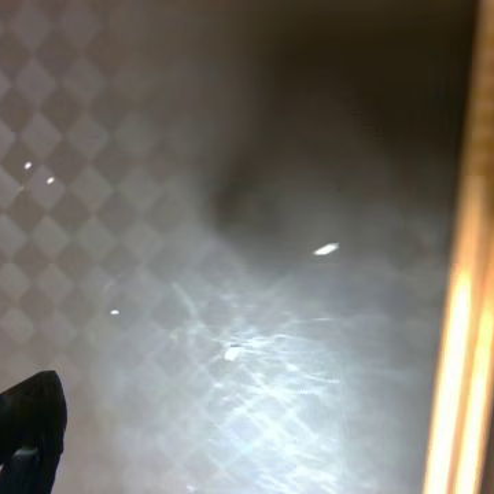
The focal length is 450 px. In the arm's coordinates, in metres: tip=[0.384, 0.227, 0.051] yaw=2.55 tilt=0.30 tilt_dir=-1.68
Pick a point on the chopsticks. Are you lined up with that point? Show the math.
Chopsticks: at (482, 275)
Going straight down, the gripper lands at: (317, 318)
Error right in the image ≈ 0.052 m
Error up in the image ≈ 0.019 m
Image right, in the arm's axes = (cos(yaw), sin(yaw)) = (cos(2.55), sin(2.55)) = (-0.830, 0.558)
Image up, in the arm's axes = (-sin(yaw), cos(yaw)) = (-0.558, -0.830)
Move = error right × image right + error up × image up = 0.052 × (-0.830, 0.558) + 0.019 × (-0.558, -0.830) = (-0.054, 0.013) m
New position = tip + move = (0.384, 0.227) + (-0.054, 0.013) = (0.330, 0.240) m
Length of the move = √((-0.054)² + 0.013²) = 0.056 m
Lined up (within 0.02 m)? 0.056 ≥ 0.02, so no
